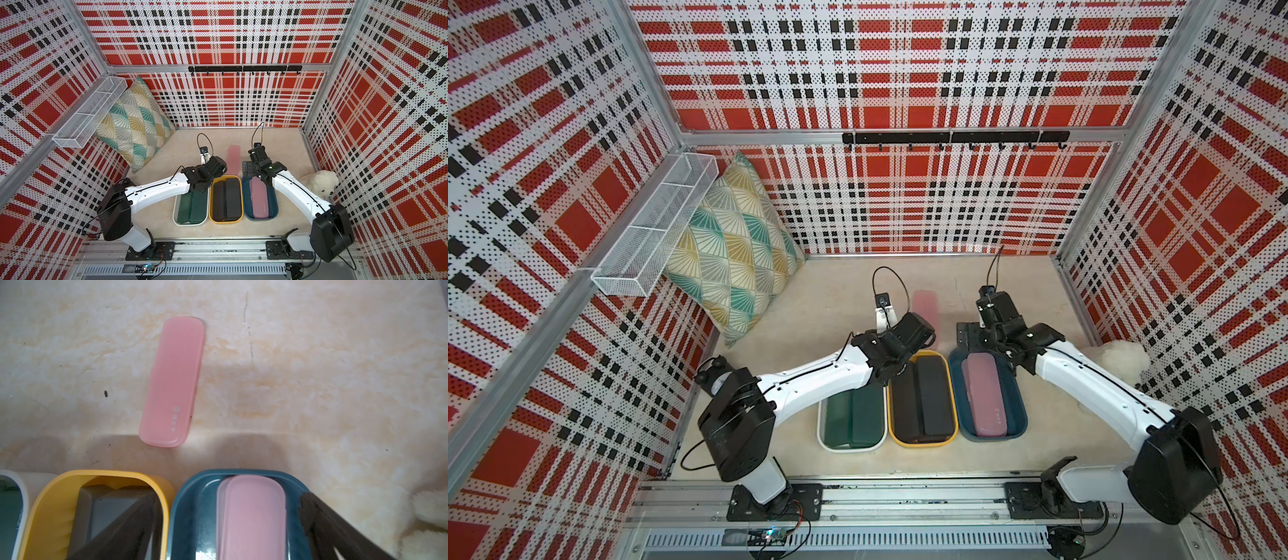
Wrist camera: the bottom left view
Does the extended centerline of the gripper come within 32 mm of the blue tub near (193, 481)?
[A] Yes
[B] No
B
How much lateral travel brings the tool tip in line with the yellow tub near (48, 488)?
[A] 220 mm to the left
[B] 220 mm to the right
A
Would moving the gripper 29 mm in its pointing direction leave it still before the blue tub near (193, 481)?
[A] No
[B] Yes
B
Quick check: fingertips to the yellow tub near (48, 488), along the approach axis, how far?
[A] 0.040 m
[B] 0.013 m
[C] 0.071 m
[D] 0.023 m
C
